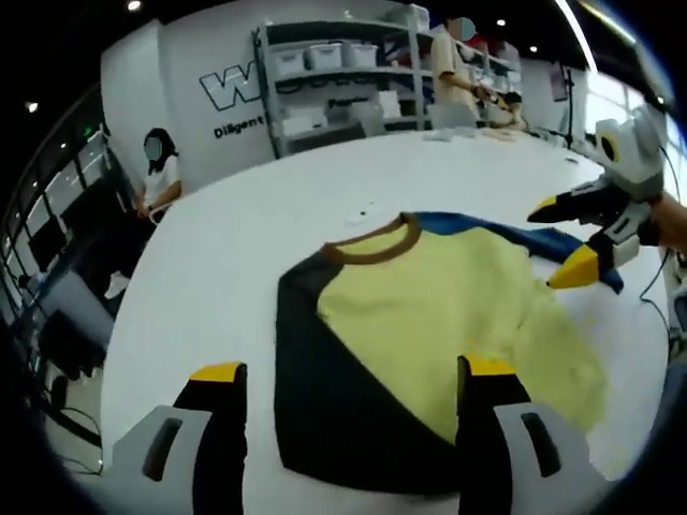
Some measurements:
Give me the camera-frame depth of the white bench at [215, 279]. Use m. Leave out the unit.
0.282
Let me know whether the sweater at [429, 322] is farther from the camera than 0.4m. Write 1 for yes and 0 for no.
0
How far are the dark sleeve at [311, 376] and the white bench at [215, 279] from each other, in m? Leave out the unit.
0.210
